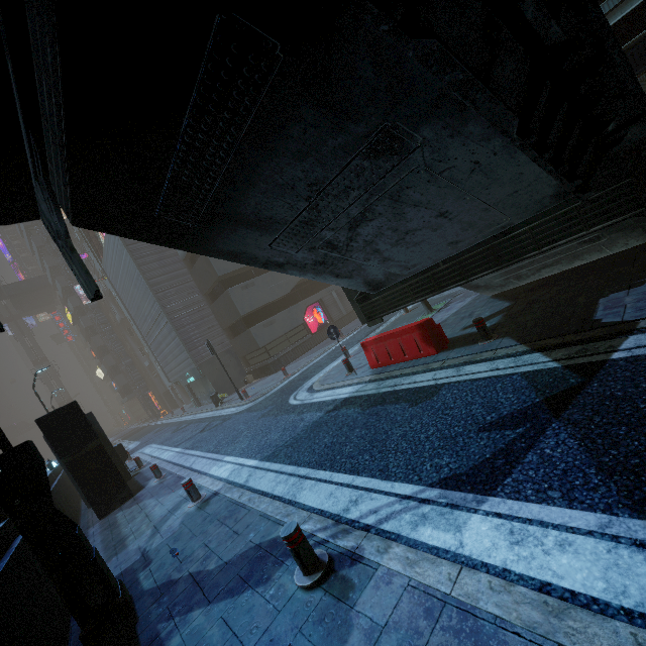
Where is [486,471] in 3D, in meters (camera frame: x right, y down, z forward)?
(1.93, 1.76, 3.82)

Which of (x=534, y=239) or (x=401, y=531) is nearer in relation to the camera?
(x=401, y=531)

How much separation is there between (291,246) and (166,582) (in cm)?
580

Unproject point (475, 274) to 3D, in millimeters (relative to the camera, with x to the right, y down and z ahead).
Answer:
(2848, -912, 6016)

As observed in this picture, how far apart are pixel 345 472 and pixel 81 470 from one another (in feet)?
32.8

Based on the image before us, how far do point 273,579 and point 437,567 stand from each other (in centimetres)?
215

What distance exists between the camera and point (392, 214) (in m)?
4.77

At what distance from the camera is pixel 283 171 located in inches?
150

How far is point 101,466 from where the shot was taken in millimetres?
10883

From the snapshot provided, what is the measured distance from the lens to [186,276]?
24266mm

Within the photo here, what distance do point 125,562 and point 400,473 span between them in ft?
20.3

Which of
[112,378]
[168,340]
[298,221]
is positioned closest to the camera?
[298,221]

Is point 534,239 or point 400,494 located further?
point 534,239

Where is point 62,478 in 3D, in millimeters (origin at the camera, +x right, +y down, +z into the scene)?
(-11492, 6869, 14227)

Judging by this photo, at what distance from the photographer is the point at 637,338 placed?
15.4 feet

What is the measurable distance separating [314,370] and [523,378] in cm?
1099

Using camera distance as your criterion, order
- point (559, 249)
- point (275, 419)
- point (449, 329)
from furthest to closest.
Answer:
point (275, 419) → point (449, 329) → point (559, 249)

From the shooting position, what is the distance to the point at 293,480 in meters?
6.15

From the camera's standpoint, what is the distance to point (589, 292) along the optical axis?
7020 millimetres

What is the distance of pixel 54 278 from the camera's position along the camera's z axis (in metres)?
45.2

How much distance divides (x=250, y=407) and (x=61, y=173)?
508 inches

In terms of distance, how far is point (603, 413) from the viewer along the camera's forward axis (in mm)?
3725

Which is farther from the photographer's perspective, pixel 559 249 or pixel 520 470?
pixel 559 249
